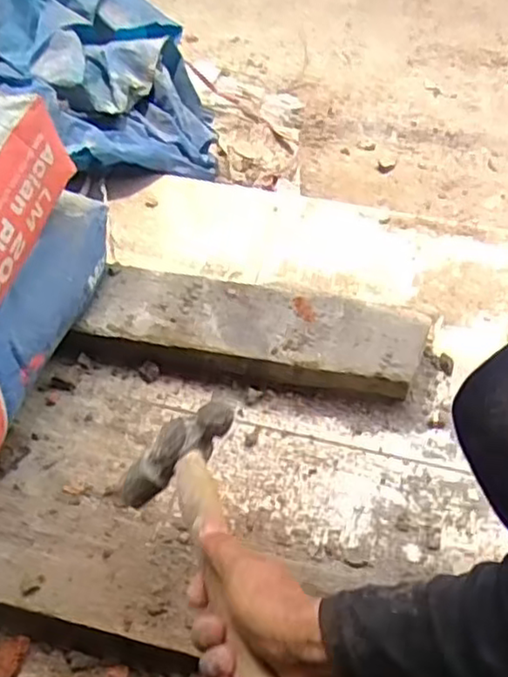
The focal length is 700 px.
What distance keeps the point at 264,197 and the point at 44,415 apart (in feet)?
1.498

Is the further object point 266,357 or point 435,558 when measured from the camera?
point 266,357

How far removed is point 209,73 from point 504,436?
1.186 metres

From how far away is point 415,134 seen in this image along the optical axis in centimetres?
138.6

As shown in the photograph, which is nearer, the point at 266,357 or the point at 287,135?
the point at 266,357

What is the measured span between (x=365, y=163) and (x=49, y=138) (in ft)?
2.479

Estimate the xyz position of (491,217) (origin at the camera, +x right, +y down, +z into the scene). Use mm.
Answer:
(424, -215, 1229)

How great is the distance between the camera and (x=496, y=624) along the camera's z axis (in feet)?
1.185

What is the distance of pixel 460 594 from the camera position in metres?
0.382

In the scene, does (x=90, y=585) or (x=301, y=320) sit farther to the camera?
(x=301, y=320)

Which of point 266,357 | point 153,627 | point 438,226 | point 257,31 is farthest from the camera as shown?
point 257,31

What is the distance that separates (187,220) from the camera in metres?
1.090

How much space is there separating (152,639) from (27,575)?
0.143 m

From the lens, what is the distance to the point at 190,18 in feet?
5.160

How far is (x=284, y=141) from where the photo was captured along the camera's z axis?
1.359m

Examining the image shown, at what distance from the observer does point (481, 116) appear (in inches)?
55.33

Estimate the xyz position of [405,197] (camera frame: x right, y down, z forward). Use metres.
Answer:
(0.288, -0.267, 1.317)

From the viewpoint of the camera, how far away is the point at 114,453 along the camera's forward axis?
0.843 m

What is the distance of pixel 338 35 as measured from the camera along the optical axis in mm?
1538

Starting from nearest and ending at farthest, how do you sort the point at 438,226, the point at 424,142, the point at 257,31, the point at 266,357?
the point at 266,357 < the point at 438,226 < the point at 424,142 < the point at 257,31

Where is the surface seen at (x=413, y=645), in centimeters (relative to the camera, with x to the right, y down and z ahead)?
(9.0, 17.3, 38.4)

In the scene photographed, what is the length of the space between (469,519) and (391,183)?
2.468 feet

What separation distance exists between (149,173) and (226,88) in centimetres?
45.7
